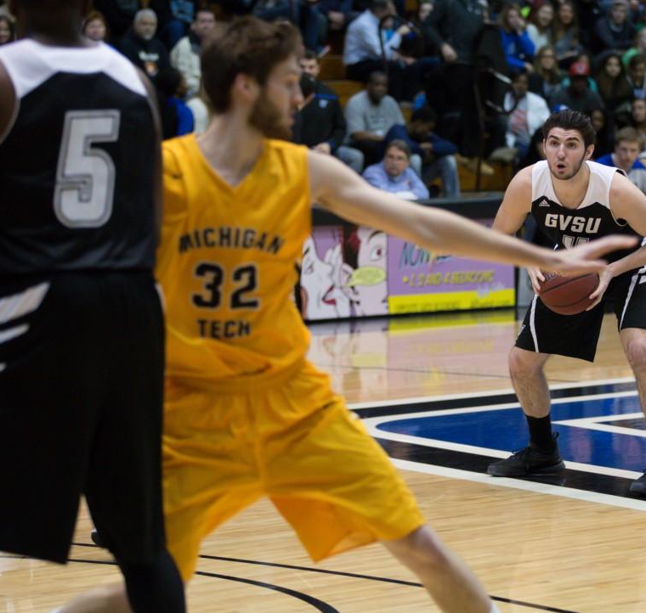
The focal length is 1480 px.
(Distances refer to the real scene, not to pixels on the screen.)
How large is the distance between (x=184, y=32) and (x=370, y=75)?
76.5 inches

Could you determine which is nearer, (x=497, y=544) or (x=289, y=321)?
(x=289, y=321)

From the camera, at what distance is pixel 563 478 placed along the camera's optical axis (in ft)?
23.0

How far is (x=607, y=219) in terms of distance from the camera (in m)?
6.66

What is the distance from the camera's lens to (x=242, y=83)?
338cm

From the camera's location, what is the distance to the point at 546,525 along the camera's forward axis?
6.06 metres

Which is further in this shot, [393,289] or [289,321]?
[393,289]

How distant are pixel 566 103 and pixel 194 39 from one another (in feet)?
13.7

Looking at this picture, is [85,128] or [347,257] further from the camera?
[347,257]

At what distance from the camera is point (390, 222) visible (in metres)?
3.48

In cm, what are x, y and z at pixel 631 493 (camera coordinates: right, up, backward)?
(137, -83, -662)

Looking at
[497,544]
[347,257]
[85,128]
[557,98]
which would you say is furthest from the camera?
[557,98]

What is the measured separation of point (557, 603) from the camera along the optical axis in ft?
15.9

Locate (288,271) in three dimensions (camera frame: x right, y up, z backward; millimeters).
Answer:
(-82, 84, -3540)

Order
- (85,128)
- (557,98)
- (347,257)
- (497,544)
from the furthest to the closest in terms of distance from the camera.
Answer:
(557,98)
(347,257)
(497,544)
(85,128)

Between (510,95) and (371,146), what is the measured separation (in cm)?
233

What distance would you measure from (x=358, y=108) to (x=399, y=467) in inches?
305

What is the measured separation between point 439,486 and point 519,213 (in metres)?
1.31

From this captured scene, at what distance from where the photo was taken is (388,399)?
363 inches

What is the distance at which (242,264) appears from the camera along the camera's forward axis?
3.45 metres

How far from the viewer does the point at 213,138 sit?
3481mm

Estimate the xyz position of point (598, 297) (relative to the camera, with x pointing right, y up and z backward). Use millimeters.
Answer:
(1208, 39, -6505)

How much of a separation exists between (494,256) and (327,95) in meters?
11.0
